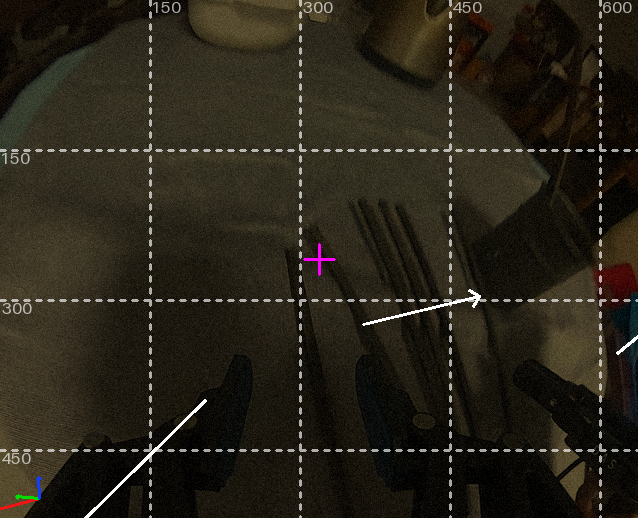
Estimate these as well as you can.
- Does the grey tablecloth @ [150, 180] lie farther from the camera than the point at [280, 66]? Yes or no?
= no
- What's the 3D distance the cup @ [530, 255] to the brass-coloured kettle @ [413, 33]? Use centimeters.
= 37.6
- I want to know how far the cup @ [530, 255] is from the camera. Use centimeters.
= 19.7
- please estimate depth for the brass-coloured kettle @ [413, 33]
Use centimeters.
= 36.3
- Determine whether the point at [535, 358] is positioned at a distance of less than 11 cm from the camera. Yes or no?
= no
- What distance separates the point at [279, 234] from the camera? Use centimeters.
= 20.3
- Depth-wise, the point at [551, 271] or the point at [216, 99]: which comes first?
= point at [551, 271]
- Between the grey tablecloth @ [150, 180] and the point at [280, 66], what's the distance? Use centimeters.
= 24.1
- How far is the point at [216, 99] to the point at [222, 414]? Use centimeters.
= 27.3
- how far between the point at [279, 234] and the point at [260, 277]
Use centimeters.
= 3.5
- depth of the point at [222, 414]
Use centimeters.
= 7.2
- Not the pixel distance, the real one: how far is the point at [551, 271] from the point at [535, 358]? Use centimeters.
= 10.7
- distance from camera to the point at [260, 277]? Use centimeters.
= 18.2
